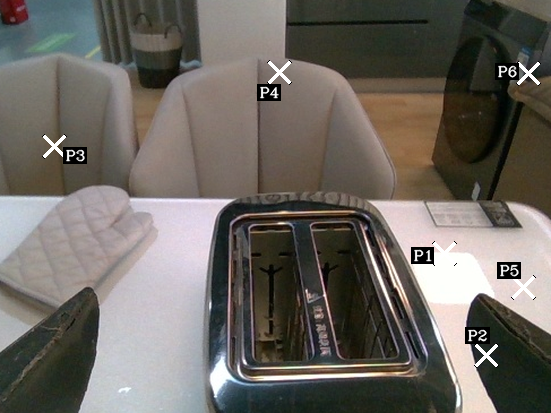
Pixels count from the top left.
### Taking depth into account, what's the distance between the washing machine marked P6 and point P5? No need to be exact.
1294 mm

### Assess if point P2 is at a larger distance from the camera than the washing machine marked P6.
no

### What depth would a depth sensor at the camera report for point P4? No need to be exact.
920 mm

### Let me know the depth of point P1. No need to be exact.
682 mm

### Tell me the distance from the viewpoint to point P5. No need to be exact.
628 mm

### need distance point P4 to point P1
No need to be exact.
483 mm

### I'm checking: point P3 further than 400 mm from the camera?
yes

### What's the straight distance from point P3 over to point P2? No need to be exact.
1051 mm

